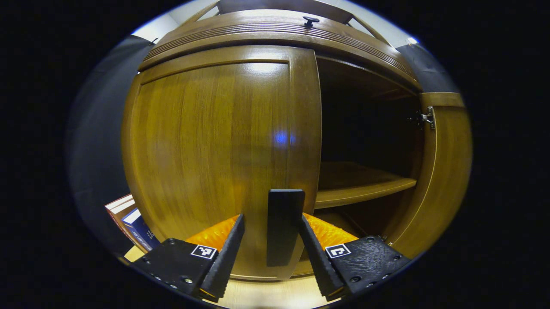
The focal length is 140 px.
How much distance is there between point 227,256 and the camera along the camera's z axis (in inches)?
2.46

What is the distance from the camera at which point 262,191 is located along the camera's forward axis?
13.3 centimetres

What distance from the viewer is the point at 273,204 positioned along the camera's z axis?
11.4 centimetres

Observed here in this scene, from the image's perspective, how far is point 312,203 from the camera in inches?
5.31

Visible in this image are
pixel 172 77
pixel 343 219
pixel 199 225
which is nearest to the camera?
pixel 172 77

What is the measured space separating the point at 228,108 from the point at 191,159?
69 millimetres

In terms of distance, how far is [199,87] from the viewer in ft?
0.36

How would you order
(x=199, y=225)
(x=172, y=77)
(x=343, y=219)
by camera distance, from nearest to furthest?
(x=172, y=77) → (x=199, y=225) → (x=343, y=219)

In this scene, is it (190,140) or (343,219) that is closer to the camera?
(190,140)

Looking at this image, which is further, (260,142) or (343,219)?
(343,219)

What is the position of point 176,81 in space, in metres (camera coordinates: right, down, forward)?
(-0.109, -0.095, 0.103)

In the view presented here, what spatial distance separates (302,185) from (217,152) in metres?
0.09

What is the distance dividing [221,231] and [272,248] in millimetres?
73

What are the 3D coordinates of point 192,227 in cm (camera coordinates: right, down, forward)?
(-10.9, 10.8, 13.7)

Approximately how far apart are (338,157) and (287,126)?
398mm

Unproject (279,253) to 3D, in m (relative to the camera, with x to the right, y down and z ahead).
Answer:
(0.006, 0.132, 0.125)

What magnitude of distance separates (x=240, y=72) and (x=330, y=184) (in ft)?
0.70

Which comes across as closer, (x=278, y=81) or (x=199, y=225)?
(x=278, y=81)

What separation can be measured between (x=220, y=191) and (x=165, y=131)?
0.315 ft

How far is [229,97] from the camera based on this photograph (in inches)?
4.58

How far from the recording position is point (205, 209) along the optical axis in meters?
0.13

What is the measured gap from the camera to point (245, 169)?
128 millimetres

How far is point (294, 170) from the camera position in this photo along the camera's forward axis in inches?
5.08
